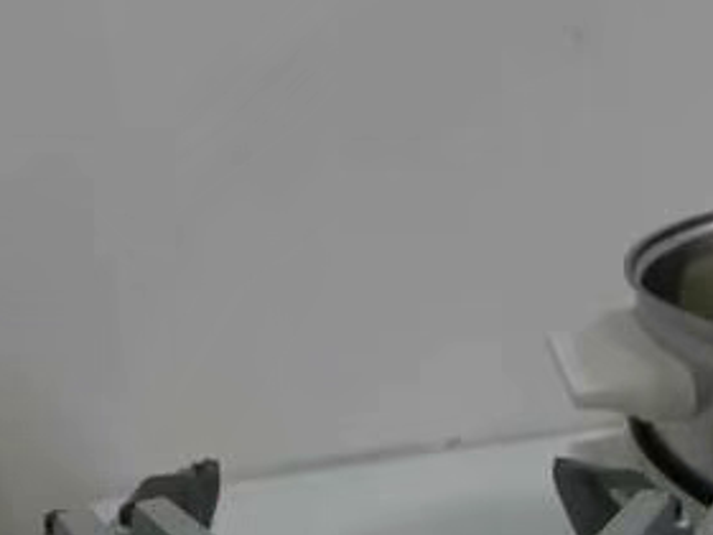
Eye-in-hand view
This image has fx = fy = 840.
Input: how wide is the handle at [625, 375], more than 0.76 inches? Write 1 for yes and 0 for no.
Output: 1
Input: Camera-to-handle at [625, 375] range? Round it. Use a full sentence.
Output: In camera coordinates, the handle at [625, 375] has a depth of 13 inches.
